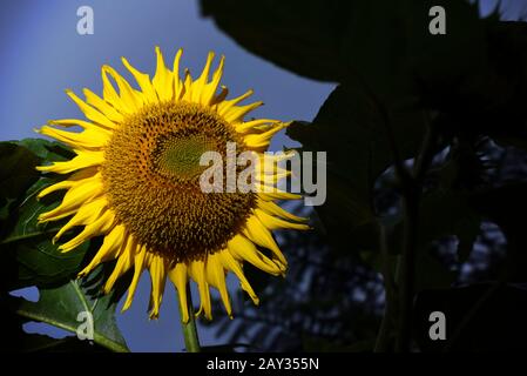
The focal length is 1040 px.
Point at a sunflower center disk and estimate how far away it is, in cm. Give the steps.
Pixel: (173, 181)
Edges: (147, 107), (201, 259)
Span in the image = sqrt((201 - 147)**2 + (259 - 107)**2) = 161 px
Actual span ~ 16.0 cm
Depth = focal length * actual span / span in the image = 1040 * 16.0 / 161 = 103.4 cm
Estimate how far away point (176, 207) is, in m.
1.010
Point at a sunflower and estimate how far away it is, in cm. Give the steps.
Pixel: (164, 183)
Edges: (87, 89), (256, 303)
Span in the image = sqrt((256 - 87)**2 + (303 - 89)**2) = 273 px
Actual span ~ 27.3 cm
Depth = focal length * actual span / span in the image = 1040 * 27.3 / 273 = 104.0 cm
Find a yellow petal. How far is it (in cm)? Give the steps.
Pixel: (79, 138)
Edges: (36, 131), (108, 140)
Span in the image = sqrt((108 - 36)**2 + (140 - 131)**2) = 73 px
Actual span ~ 7.3 cm
Depth = focal length * actual span / span in the image = 1040 * 7.3 / 73 = 104.0 cm
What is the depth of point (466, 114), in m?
0.769
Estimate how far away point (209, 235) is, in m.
1.033
